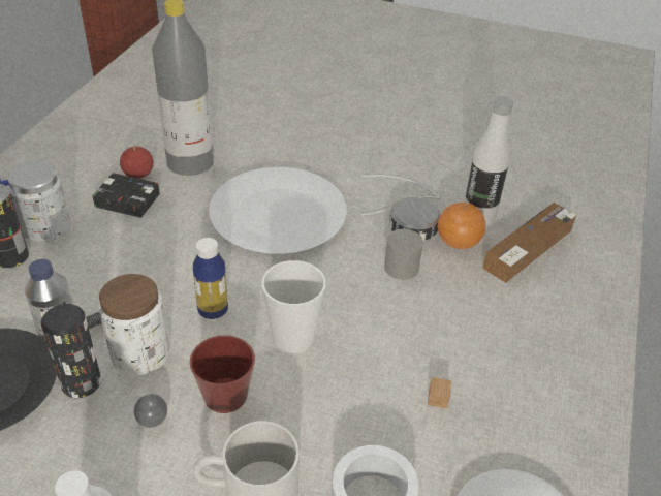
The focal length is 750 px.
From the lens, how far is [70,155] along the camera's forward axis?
142.0cm

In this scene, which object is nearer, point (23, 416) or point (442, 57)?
point (23, 416)

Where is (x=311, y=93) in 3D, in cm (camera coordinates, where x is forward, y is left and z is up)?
(162.2, 4.1, 33.2)

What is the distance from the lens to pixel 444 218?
1.232 meters

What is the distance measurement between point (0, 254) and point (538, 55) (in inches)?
50.20

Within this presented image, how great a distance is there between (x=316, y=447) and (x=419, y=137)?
0.749 m

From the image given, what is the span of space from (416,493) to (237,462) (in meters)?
0.220

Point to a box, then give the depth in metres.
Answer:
[529, 242], 1.226 metres

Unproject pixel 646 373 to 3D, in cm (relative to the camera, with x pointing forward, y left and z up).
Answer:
(224.5, -93.9, -37.4)

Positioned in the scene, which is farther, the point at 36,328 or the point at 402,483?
the point at 36,328

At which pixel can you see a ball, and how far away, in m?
(150, 410), 0.954 m

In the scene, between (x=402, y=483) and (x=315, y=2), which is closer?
(x=402, y=483)

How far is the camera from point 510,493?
92.1 centimetres

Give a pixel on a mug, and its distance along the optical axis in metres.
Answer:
(255, 462), 0.943 metres

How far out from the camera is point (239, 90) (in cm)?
162.0

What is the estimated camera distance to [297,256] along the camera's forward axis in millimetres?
1235

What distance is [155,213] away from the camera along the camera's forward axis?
51.31 inches

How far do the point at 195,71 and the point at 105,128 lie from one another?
324mm

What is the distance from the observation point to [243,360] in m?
1.011

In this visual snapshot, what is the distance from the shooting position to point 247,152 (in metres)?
1.450

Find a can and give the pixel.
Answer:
(71, 349)
